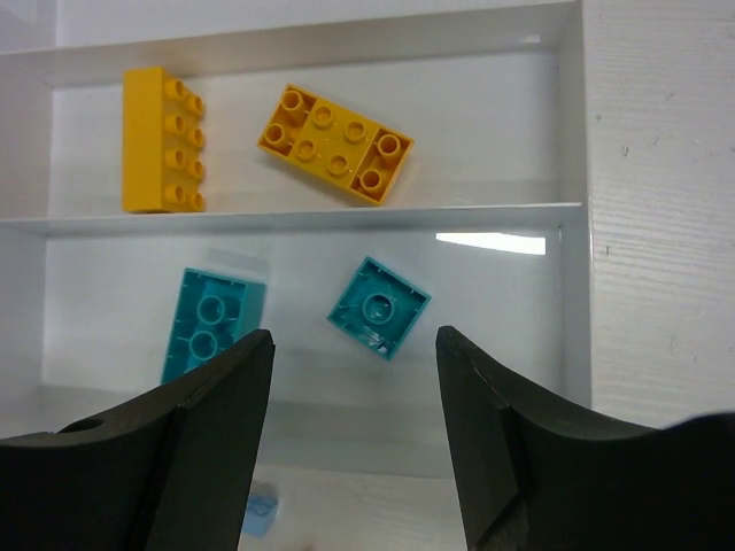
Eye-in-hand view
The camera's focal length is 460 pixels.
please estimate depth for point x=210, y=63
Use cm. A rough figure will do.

22 centimeters

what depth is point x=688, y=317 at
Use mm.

190 millimeters

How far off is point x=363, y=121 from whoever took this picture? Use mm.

194 millimeters

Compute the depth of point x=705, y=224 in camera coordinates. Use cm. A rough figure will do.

19 centimeters

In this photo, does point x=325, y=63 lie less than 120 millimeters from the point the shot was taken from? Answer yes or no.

No

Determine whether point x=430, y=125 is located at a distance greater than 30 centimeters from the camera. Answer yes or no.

No

